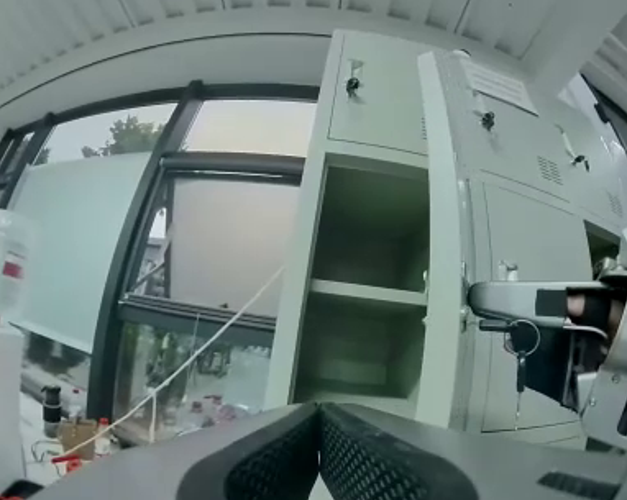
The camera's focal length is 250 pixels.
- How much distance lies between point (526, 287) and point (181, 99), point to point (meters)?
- 2.08 m
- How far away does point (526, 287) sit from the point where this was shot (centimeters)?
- 15 cm
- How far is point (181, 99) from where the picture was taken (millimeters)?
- 1535 mm
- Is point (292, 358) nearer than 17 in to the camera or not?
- Yes
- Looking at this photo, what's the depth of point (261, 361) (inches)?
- 42 in
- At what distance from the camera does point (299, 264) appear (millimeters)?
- 354 mm
